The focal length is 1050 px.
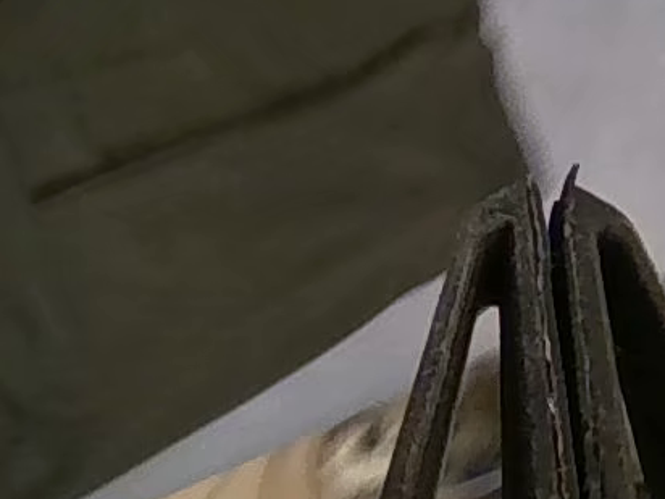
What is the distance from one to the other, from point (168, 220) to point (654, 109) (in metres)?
0.56

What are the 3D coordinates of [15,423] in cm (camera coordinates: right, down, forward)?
(-12.7, 7.1, 44.2)

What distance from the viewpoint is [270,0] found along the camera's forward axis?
534 millimetres

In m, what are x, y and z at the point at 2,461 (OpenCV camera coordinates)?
(-0.131, 0.085, 0.437)

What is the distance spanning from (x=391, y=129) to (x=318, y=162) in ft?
0.21

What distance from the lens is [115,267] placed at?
1.561ft

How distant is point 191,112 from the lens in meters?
0.50

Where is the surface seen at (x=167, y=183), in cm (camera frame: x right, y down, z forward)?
(-7.4, -3.0, 49.1)

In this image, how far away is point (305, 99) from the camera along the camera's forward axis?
55.7 centimetres

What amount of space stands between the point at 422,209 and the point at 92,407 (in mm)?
245

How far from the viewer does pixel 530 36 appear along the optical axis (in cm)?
75.0

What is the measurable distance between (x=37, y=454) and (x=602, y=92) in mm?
560

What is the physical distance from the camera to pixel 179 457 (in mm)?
555

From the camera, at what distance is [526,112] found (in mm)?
761

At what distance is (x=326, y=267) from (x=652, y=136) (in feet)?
1.49

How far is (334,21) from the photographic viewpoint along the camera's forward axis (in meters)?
0.57

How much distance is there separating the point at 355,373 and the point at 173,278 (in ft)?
0.62

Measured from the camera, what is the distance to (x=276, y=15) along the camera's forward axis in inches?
21.21
